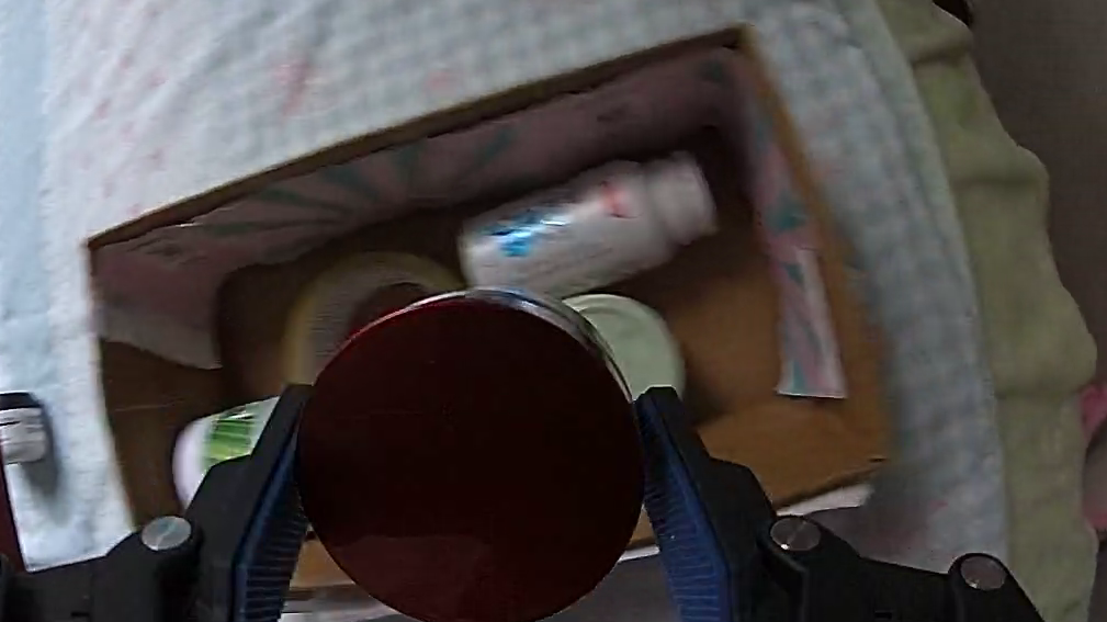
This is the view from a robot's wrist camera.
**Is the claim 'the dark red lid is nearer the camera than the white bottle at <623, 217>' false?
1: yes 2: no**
2

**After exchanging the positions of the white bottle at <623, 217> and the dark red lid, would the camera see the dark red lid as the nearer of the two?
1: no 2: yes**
1

